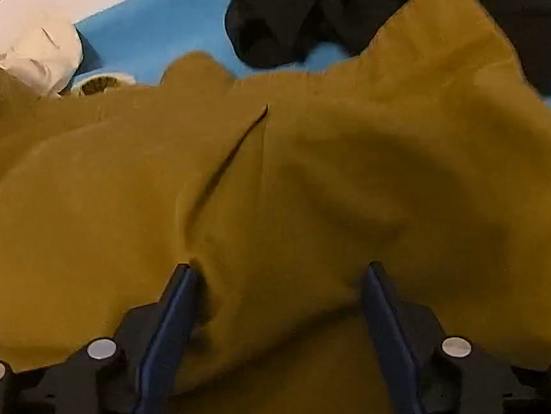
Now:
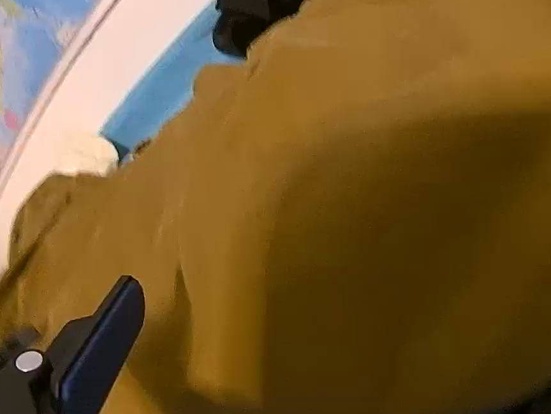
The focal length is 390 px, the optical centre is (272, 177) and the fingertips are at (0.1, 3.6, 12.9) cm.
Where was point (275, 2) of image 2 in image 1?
[306, 28]
